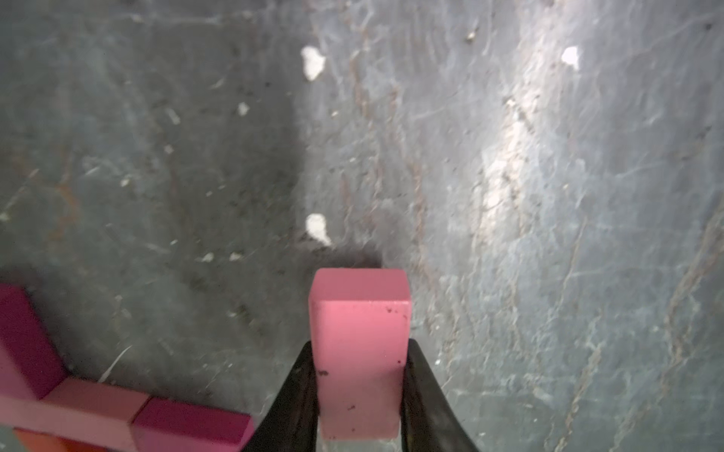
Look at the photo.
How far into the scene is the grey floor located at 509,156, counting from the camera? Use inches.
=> 3.1 in
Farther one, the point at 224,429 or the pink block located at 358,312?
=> the point at 224,429
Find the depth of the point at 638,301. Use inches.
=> 3.6 in
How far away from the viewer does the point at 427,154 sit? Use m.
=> 0.081 m
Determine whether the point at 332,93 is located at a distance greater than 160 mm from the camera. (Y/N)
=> N
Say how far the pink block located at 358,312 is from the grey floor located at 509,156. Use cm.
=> 6.4 cm
